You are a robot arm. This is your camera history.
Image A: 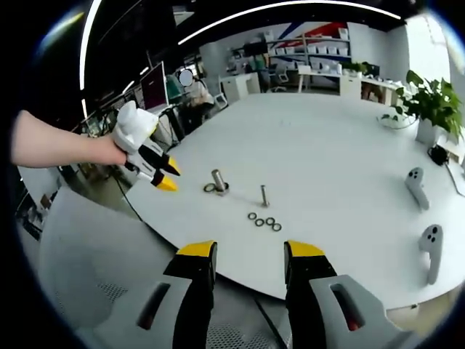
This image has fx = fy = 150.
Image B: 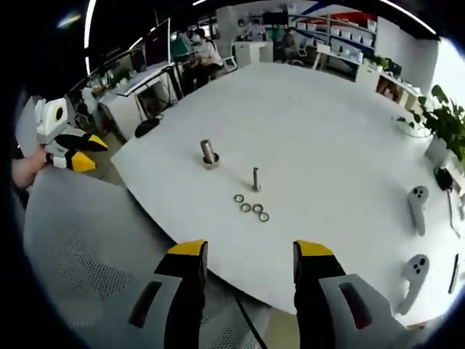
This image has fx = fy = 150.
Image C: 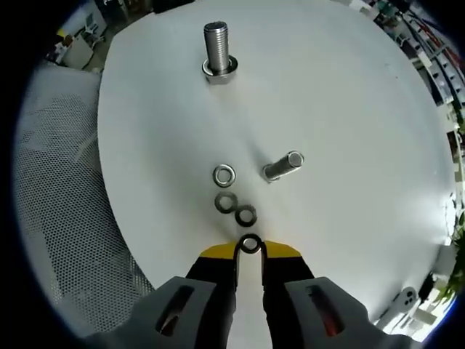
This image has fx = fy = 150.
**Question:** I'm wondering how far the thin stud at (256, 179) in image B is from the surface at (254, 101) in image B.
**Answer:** 1.2 feet

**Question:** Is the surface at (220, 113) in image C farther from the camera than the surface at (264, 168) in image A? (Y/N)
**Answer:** N

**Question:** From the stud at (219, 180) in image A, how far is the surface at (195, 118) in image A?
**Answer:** 7.7 feet

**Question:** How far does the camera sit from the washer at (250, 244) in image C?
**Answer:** 0.4 feet

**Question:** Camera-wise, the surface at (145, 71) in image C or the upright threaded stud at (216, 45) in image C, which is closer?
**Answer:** the upright threaded stud at (216, 45) in image C

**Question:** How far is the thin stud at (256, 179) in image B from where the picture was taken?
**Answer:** 0.9 feet

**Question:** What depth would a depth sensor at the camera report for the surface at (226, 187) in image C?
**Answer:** 0.4 feet

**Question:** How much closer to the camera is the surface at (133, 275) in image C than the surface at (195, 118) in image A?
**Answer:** 7.3 feet

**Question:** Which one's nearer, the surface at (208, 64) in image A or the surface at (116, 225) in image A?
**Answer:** the surface at (116, 225) in image A

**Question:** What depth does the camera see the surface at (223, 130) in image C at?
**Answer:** 0.5 feet

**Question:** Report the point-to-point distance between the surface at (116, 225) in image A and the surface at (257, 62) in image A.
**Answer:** 14.3 feet

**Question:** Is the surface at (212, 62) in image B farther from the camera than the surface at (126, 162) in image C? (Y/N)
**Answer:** Y

